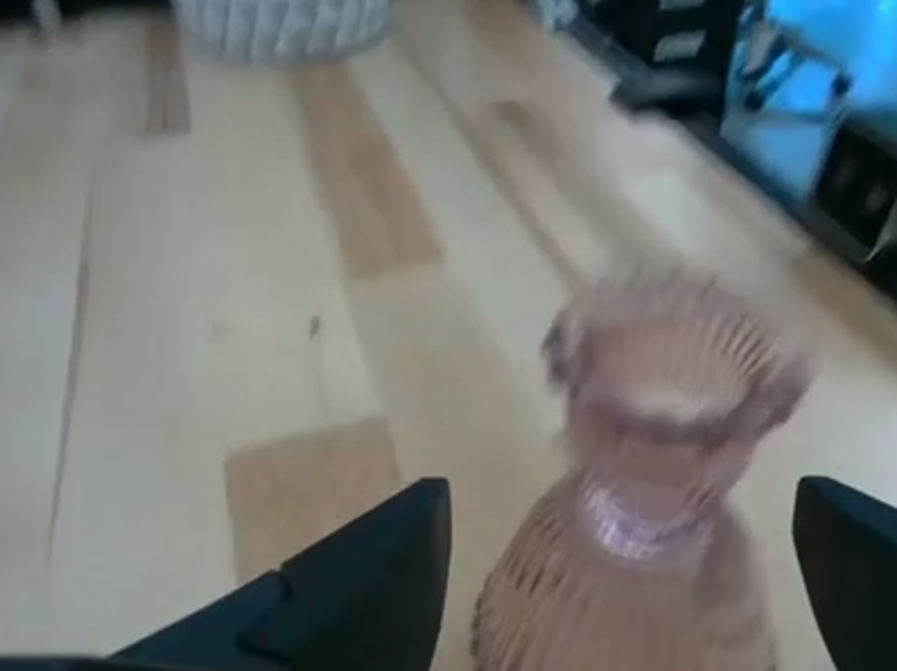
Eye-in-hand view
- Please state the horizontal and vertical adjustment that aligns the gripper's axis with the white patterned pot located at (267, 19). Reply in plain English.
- 0.180 m left and 0.113 m up to line up with the white patterned pot.
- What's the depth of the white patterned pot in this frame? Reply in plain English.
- It's about 0.416 m away.
